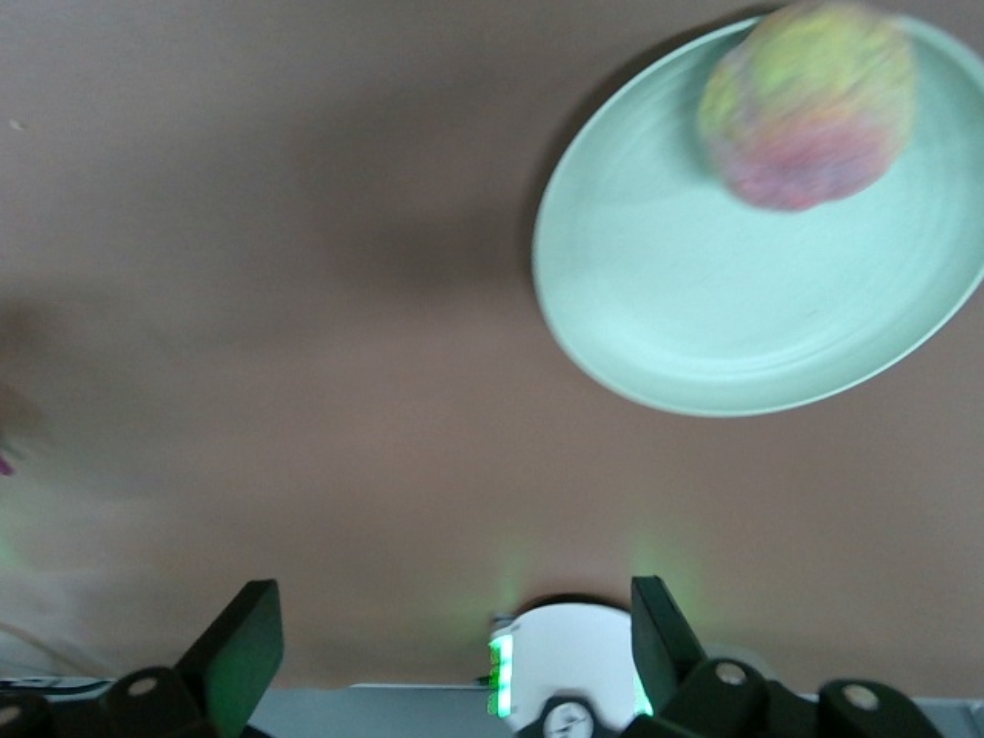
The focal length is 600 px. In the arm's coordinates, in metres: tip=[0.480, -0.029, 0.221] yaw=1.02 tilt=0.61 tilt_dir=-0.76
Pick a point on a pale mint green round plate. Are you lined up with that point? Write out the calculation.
Pale mint green round plate: pixel (701, 303)
Where the gripper would land if it went straight down: (527, 221)
Error right in the picture ≈ 0.103 m
Error up in the picture ≈ -0.042 m
Picture right, in the arm's axes = (cos(yaw), sin(yaw)) = (cos(1.02), sin(1.02)) = (0.523, 0.852)
Picture up, in the arm's axes = (-sin(yaw), cos(yaw)) = (-0.852, 0.523)
Move = error right × picture right + error up × picture up = 0.103 × (0.523, 0.852) + (-0.042) × (-0.852, 0.523) = (0.090, 0.066) m
New position = tip + move = (0.480, -0.029) + (0.090, 0.066) = (0.570, 0.037) m
Distance to move = √(0.090² + 0.066²) = 0.112 m
Lined up (within 0.02 m)? 0.112 ≥ 0.02, so no
